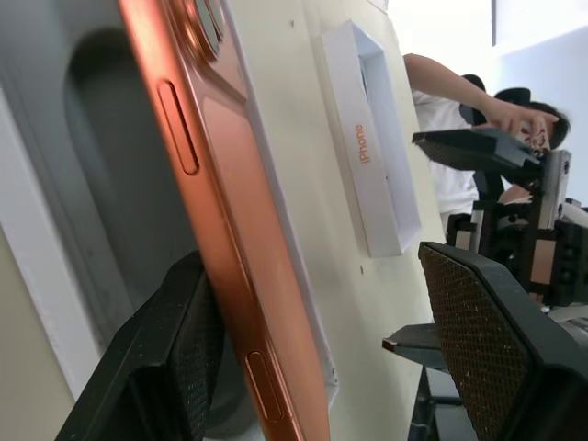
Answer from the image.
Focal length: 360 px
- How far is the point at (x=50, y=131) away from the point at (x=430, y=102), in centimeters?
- 104.0 cm
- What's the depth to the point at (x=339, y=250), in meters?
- 0.256 m
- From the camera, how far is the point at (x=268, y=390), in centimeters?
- 7.8 cm
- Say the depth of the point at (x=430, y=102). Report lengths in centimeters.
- 98.3 cm
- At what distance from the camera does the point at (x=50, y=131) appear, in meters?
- 0.088 m
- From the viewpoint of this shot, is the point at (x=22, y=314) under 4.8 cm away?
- No
